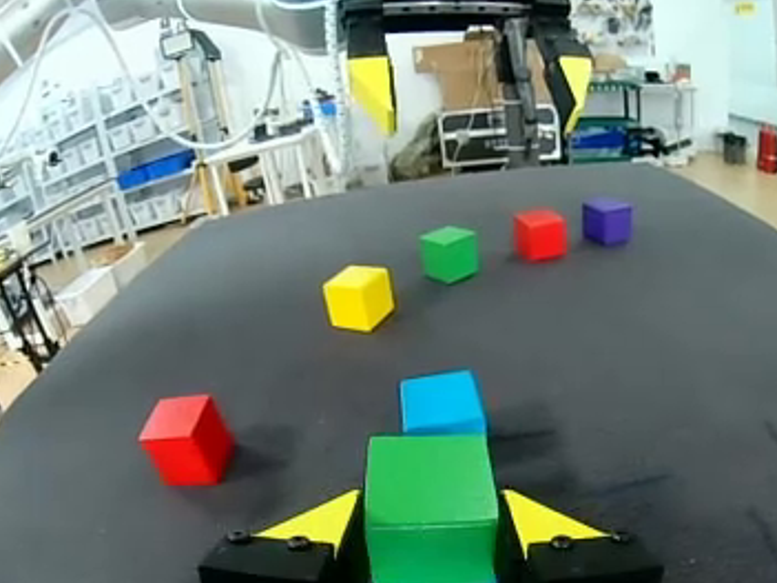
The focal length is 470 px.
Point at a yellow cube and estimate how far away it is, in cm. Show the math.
Position in the image: (357, 293)
Opposite edges: (326, 299), (392, 299)
Size in pixels = 392 - 326 = 66 px
Actual size ≈ 4.2 cm
Distance from the camera = focal length × actual size / size in pixels = 470 × 4.2 / 66 = 29.9 cm
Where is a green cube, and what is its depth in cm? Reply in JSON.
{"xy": [430, 497], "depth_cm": 9.9}
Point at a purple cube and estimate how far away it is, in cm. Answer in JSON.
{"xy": [603, 216], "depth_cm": 35.1}
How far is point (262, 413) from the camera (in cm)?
22.8
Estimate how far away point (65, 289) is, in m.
2.313
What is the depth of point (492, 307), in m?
0.295
